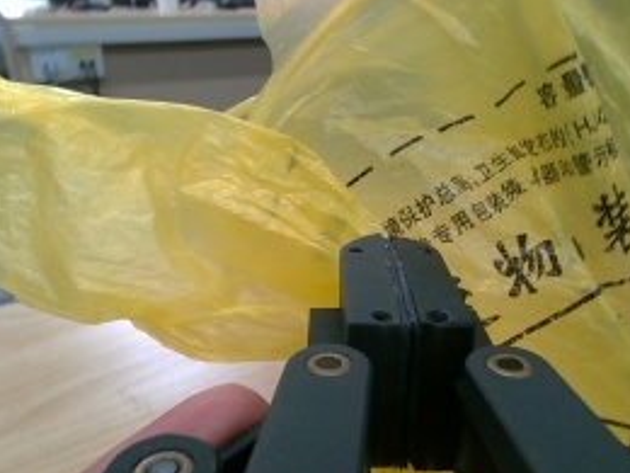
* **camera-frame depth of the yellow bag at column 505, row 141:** 144mm
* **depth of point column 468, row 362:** 71mm
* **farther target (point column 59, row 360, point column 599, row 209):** Point column 59, row 360
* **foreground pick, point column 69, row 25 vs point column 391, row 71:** Point column 391, row 71
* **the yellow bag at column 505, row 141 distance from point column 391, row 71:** 39mm
